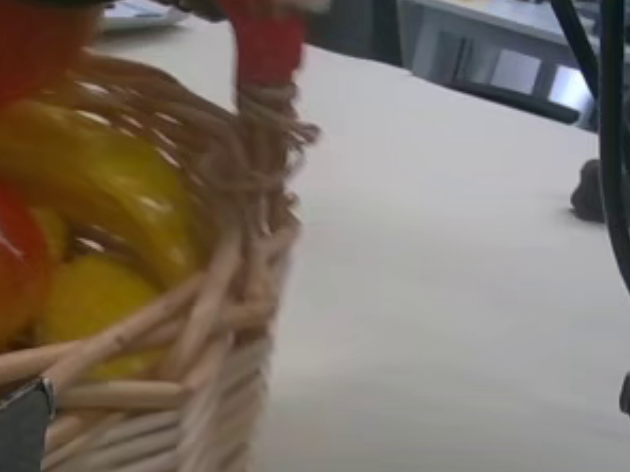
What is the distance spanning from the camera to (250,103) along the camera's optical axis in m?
0.17

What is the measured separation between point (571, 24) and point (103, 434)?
19.3cm

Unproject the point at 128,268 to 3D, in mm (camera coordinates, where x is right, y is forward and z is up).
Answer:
(-50, 221, -9)

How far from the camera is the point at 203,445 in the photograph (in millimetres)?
165

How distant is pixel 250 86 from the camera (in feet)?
0.54

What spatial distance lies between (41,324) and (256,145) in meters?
0.07

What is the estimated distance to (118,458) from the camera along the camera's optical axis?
0.14m

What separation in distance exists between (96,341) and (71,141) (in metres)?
0.11

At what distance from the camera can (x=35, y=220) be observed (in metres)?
0.21

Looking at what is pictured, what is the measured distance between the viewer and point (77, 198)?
0.22m

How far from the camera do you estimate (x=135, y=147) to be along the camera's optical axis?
235 millimetres

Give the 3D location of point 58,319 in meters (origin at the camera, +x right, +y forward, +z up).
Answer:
(-0.064, 0.204, -0.021)

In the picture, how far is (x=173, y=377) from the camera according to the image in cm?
14.2

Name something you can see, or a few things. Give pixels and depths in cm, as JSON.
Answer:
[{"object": "banana", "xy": [47, 149], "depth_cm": 22.3}]
